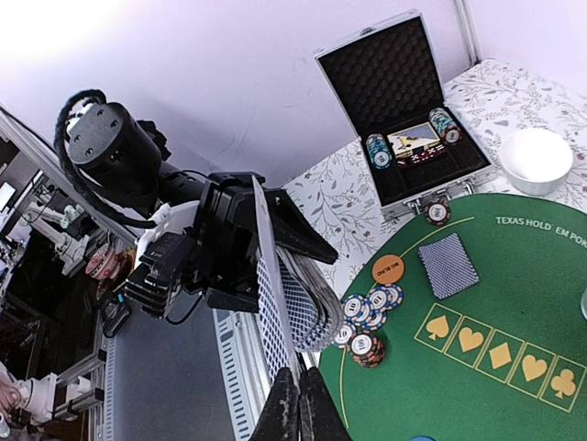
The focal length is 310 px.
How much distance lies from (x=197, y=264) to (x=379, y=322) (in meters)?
0.273

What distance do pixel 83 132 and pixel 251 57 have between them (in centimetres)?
48.0

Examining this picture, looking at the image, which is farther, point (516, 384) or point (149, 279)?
point (516, 384)

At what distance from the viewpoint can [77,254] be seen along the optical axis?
1098 millimetres

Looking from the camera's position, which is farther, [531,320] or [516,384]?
[531,320]

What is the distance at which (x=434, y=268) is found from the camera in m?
0.401

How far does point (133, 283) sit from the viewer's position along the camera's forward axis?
0.470ft

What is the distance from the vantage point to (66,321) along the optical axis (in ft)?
8.930

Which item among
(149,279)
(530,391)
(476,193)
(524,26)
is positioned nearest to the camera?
(149,279)

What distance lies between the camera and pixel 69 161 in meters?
0.180

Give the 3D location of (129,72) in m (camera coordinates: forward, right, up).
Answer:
(0.527, -0.337, 0.298)

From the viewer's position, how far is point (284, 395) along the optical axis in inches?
2.89

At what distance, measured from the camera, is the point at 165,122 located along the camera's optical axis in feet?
2.006

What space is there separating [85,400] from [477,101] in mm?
1139

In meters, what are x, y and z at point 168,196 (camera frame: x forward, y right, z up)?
(0.243, -0.104, 0.019)

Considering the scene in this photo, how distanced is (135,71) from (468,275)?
0.688 meters

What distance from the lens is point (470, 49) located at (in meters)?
0.657

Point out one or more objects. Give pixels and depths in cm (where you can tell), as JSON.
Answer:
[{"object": "orange disc", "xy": [387, 268], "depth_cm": 44.1}, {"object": "deck", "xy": [321, 298], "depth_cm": 17.5}, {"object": "open foam-lined case", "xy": [404, 110], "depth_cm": 58.5}, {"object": "single card", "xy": [273, 294]}]
